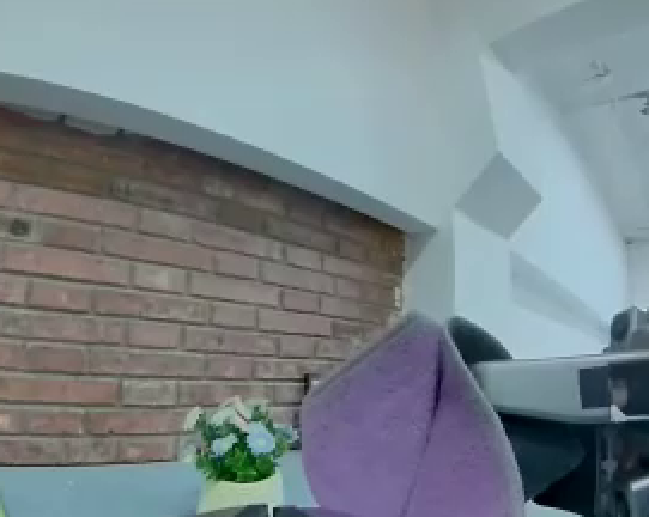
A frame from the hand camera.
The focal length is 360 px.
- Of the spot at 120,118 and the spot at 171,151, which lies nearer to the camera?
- The spot at 120,118 is closer to the camera.
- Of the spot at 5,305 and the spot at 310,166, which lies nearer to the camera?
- The spot at 5,305 is closer to the camera.
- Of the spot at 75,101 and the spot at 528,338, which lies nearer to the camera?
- The spot at 75,101 is closer to the camera.
